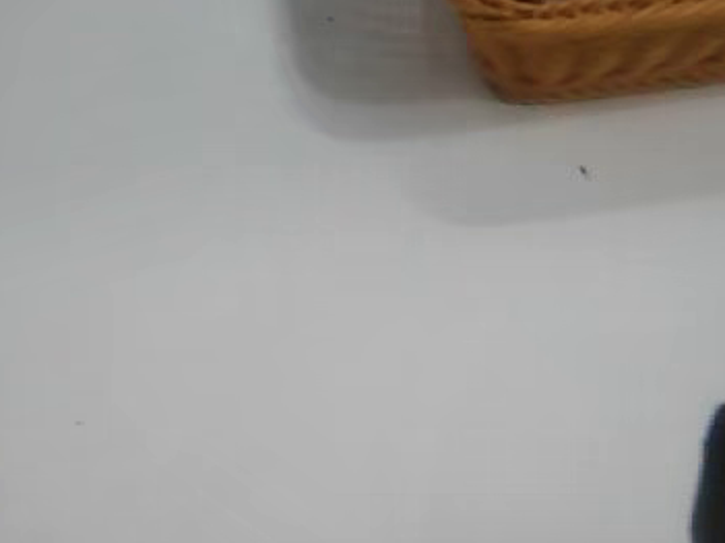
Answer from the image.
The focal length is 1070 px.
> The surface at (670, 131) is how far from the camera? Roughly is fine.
about 44 centimetres
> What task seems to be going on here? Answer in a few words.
Unclear; no task is plainly visible
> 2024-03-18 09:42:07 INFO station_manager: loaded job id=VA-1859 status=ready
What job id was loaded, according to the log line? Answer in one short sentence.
The job id that was loaded is VA-1859.
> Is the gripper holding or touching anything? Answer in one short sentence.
No, the gripper doesn't appear to be holding or touching anything.
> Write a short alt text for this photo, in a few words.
Corner of a brown woven basket on a white surface
